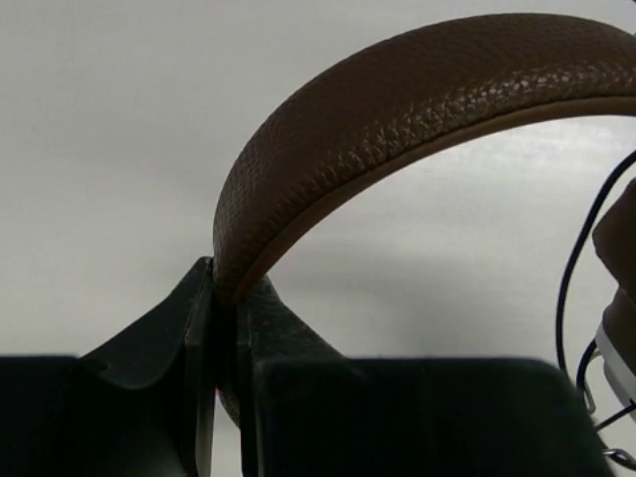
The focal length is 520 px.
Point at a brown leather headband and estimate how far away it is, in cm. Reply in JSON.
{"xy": [434, 88], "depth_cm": 9.0}
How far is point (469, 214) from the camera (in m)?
0.333
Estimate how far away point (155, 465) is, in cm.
5.7
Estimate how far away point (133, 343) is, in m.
0.085
